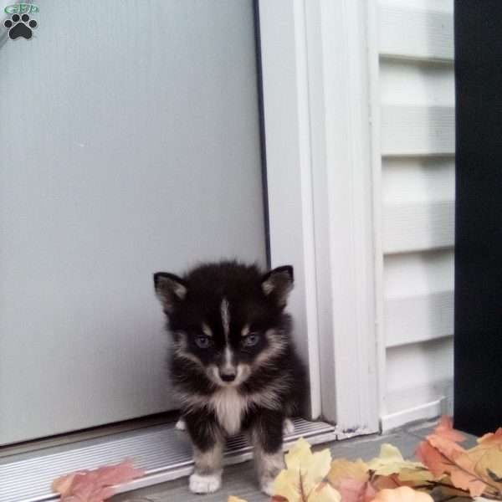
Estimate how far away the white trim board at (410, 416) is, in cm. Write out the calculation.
Edge pixels: (380, 426), (448, 404)
Real size ≈ 8.1 cm
Size in pixels = √((448 − 380)² + (426 − 404)²) = 71 px
Focal length ≈ 740 px
Distance from the camera = focal length × real size / size in pixels = 740 × 8.1 / 71 = 84.4 cm
